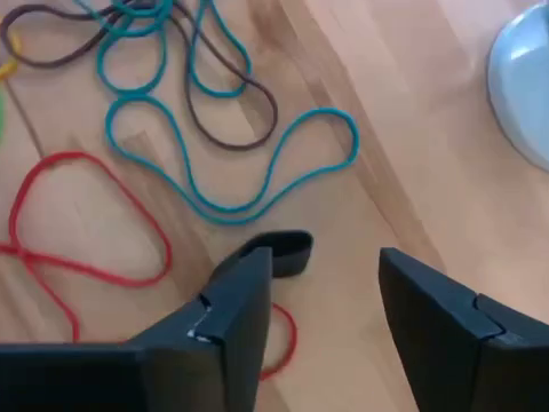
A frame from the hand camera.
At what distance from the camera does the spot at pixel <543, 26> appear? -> It's 20.1 cm away.
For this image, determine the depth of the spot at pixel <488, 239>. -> That's 18.8 cm.
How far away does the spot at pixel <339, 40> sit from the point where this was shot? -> It's roughly 19.0 cm from the lens.
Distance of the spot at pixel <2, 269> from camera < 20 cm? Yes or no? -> Yes.
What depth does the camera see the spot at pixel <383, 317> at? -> 17.4 cm, roughly.
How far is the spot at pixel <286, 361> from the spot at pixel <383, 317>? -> It comes to 5.0 cm.
